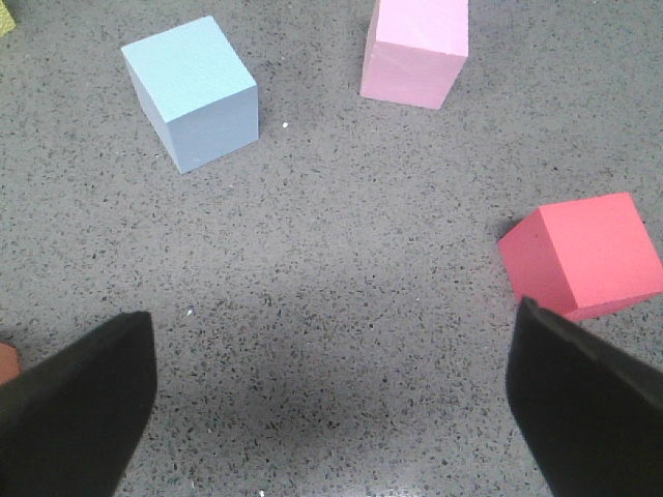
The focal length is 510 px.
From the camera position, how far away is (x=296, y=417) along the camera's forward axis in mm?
292

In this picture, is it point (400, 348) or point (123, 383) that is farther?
point (400, 348)

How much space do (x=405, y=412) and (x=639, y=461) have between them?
0.246m

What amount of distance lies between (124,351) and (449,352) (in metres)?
0.261

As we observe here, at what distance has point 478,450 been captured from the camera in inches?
11.68

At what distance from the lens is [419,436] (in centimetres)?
29.6

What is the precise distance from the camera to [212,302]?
0.312 metres

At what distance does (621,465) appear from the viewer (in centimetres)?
7.1

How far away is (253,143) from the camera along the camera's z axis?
1.181ft

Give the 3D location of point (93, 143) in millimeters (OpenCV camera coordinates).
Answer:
(-161, -55, 345)

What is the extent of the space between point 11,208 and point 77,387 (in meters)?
0.297

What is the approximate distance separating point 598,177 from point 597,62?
0.368 feet

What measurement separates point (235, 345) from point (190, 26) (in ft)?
0.649

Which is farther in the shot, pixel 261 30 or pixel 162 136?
pixel 261 30

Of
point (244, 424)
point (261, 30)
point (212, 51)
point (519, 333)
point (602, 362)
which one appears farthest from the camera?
point (261, 30)

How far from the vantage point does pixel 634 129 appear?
0.404 meters

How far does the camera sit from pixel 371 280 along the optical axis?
1.083 feet

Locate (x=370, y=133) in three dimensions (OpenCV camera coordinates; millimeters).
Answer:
(28, -68, 375)

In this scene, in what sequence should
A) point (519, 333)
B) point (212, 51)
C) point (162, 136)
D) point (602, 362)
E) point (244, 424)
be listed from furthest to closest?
point (162, 136) > point (212, 51) > point (244, 424) > point (519, 333) > point (602, 362)

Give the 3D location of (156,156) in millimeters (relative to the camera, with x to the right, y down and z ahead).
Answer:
(-119, -47, 347)

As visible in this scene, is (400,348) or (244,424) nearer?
(244,424)

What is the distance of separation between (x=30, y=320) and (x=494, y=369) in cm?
27.7

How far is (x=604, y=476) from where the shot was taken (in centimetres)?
7.4
